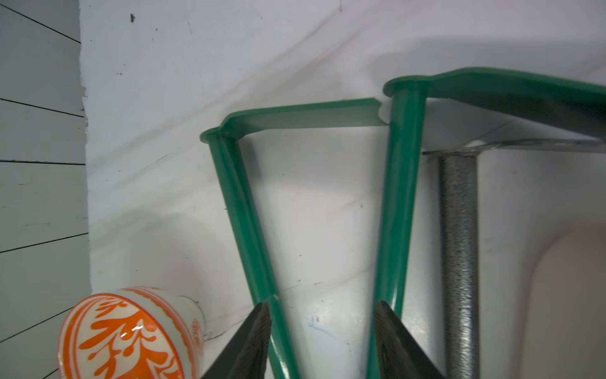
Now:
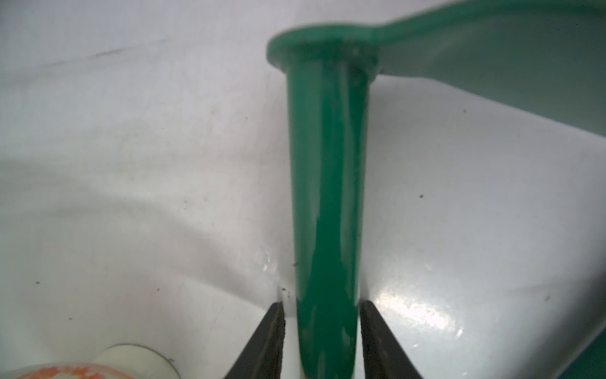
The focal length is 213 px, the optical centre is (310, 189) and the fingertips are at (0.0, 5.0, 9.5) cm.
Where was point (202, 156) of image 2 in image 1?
[196, 185]
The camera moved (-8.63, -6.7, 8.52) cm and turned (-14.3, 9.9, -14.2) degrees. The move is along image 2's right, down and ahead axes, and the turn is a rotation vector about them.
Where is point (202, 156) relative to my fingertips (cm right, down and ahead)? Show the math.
Match in image 1: (196, 185)
Lens distortion: small
With the camera's turn undone = (196, 185) rotated by (14.3, -9.9, 14.2) degrees = (147, 88)
Disparity in y = 88 - 156 = -68 px
Pixels from centre = 88 - 189 = -101 px
Depth = (focal length * move down - pixels from centre * move ahead) / disparity = (213 * (-6.7) - (-101) * 8.52) / (-68) = (-1427.1 - (-860.52)) / (-68) = -566.58 / (-68) = 8.3 cm
Right of the camera = (x - centre x) * depth / focal length = (202 - 310) * 8.3 / 213 = -4.2 cm
Down from the camera = (y - centre y) * depth / focal length = (156 - 189) * 8.3 / 213 = -1.3 cm
Offset = (right, down, depth) - fingertips = (-4.2, -1.3, 8.3) - (0.0, 5.0, 9.5) = (-4.2, -6.3, -1.2) cm
Is that point where the fingertips would close? no
